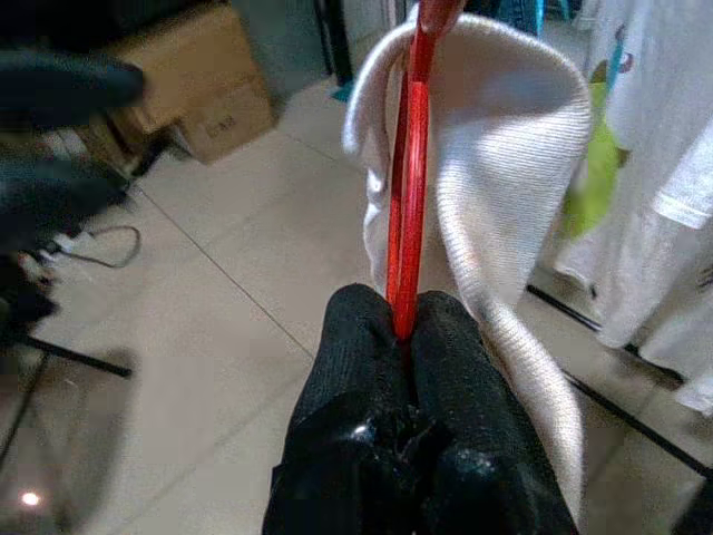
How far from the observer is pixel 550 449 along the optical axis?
8.0 cm

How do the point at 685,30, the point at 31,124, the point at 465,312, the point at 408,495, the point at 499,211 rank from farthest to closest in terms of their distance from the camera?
1. the point at 685,30
2. the point at 31,124
3. the point at 499,211
4. the point at 465,312
5. the point at 408,495

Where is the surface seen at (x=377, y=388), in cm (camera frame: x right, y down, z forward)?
(0.3, 1.7, 6.3)

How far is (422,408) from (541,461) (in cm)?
1.7

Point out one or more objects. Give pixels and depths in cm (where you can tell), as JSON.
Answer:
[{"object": "red hanger", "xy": [409, 190]}, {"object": "white garment", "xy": [501, 144], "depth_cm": 10.8}]

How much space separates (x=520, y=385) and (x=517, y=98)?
63 mm

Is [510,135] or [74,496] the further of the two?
[74,496]

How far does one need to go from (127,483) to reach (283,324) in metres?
0.44

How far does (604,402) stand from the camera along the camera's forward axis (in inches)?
33.53

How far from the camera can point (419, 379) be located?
7.0cm

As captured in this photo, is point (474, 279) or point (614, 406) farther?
point (614, 406)

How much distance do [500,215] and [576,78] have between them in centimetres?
3.5

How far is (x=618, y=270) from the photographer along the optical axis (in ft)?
2.16

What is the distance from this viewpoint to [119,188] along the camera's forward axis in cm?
13.6

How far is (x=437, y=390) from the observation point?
6.6 cm

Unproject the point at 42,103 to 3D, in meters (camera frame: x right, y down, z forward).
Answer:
(-0.107, -0.055, 0.154)

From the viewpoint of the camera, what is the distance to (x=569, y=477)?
0.08 meters

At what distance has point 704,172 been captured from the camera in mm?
396
